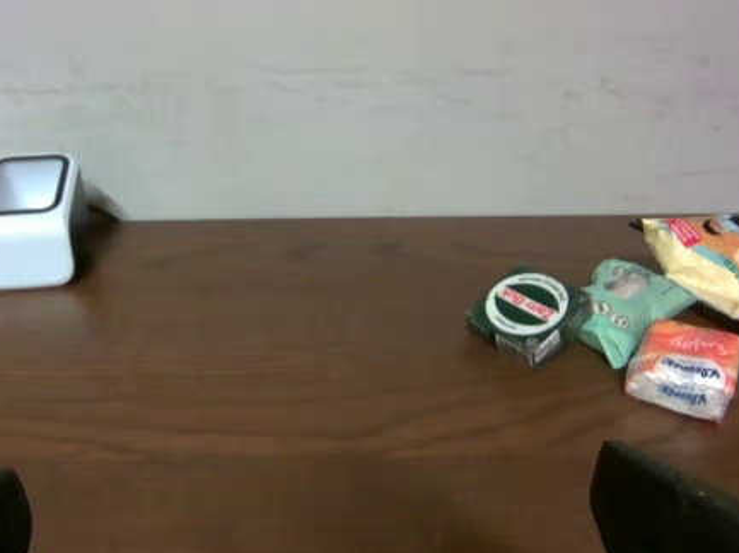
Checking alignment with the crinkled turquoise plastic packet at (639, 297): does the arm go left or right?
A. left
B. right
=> B. right
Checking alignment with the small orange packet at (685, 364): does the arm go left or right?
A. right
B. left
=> A. right
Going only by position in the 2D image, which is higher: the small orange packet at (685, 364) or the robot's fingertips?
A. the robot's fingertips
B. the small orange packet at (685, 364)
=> B. the small orange packet at (685, 364)
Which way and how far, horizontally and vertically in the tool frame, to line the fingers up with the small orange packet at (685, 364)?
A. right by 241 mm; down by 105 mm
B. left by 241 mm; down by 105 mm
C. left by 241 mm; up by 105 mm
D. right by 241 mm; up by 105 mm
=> A. right by 241 mm; down by 105 mm
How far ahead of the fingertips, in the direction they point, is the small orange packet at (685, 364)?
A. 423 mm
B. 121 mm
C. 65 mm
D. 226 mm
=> D. 226 mm
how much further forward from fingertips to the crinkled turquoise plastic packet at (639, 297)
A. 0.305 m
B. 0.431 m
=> A. 0.305 m
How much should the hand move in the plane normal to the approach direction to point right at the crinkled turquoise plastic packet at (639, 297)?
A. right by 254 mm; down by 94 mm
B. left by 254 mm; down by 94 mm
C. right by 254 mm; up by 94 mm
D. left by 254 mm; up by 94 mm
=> A. right by 254 mm; down by 94 mm
